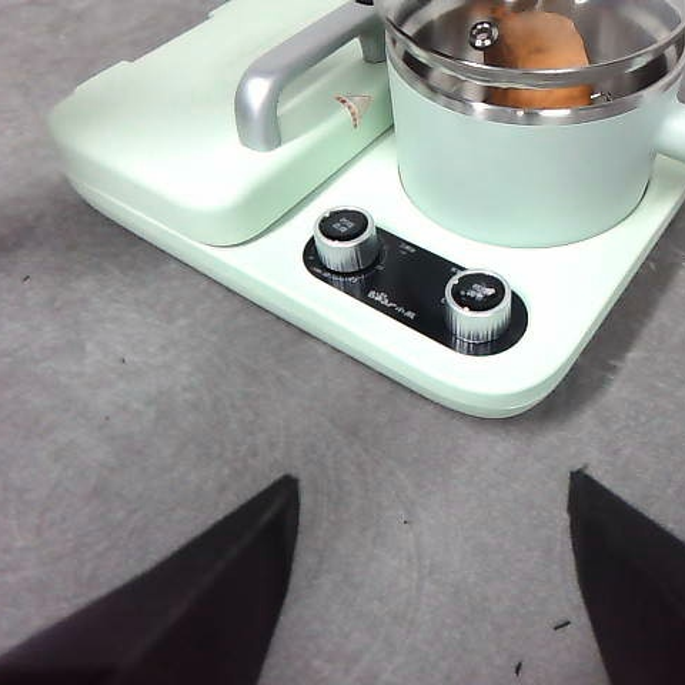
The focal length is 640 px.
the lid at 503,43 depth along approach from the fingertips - 11 in.
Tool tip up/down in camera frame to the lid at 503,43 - Up.
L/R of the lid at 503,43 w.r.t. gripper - Right.
